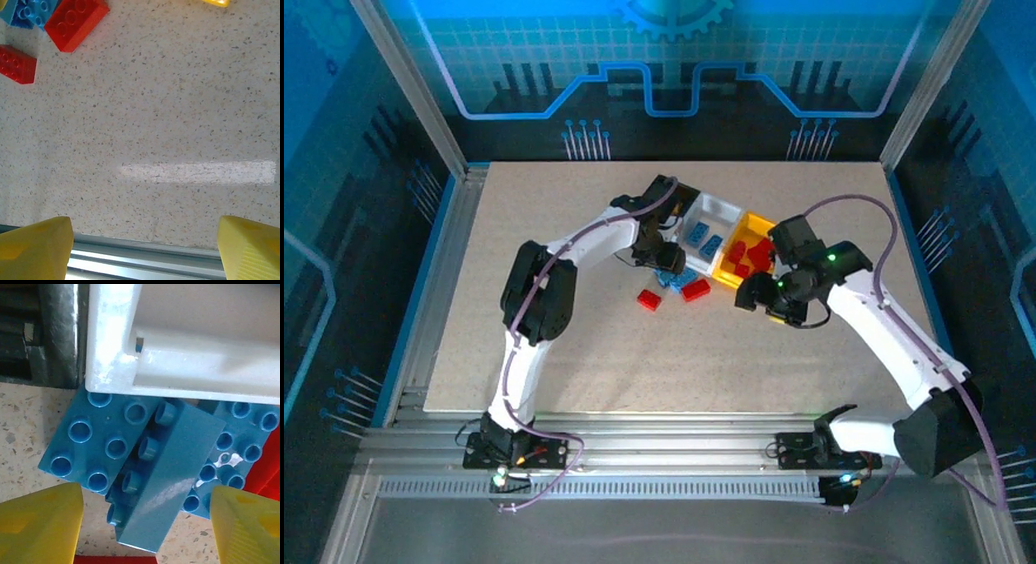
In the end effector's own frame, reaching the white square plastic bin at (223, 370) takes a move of 0.026 m right, 0.043 m up and 0.016 m forward.
